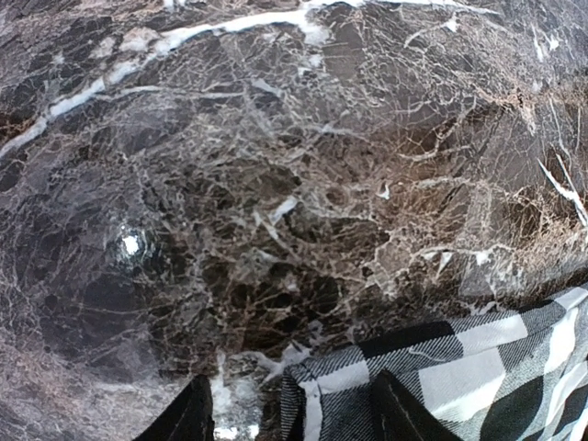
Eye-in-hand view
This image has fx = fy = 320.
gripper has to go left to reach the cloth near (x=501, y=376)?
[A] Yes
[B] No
[B] No
